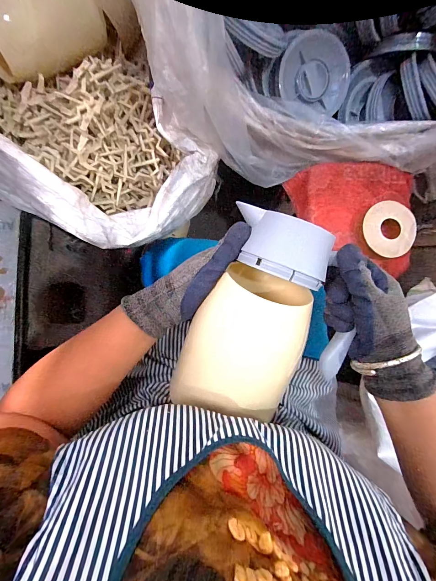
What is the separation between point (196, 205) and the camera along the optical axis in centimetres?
56.9

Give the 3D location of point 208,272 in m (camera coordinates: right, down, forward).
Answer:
(-0.010, -0.019, 0.289)

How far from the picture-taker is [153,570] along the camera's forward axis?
0.469 ft

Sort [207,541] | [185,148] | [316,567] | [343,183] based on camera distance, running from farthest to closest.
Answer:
[343,183] > [185,148] > [316,567] > [207,541]

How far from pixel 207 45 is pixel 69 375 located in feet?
1.53

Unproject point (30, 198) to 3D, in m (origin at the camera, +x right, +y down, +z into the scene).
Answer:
(-0.301, -0.148, 0.449)

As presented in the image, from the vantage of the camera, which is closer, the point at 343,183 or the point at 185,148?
the point at 185,148

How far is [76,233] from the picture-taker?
45.7cm

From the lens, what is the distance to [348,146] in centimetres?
51.1

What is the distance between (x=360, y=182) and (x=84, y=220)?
49.5 cm

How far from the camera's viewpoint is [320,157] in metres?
0.53

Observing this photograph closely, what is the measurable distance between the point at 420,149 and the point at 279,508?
58.0 centimetres

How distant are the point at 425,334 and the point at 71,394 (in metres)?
0.57

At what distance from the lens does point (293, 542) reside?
0.668 ft

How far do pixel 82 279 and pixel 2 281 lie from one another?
7.23 inches

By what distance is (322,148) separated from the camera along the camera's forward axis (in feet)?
1.68

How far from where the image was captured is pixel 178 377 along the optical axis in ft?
1.14

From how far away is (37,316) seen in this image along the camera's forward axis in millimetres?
676

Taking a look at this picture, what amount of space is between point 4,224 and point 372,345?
32.70 inches

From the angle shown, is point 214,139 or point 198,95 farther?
point 214,139

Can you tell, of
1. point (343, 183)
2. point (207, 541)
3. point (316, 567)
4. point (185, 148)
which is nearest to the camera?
point (207, 541)

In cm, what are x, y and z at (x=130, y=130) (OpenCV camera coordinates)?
(-15.9, -29.2, 51.1)

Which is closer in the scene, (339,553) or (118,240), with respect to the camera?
(339,553)
